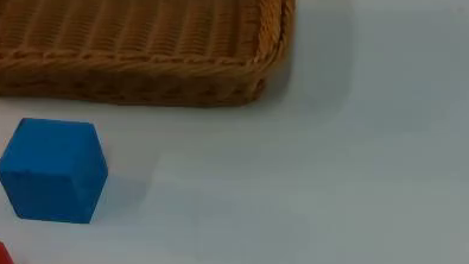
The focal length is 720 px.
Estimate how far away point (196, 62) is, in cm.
51.1
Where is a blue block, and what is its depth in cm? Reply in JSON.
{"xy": [51, 168], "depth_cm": 45.8}
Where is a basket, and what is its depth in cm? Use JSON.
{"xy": [116, 11], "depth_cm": 63.2}
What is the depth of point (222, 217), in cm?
49.8
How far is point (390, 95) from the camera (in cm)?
58.0
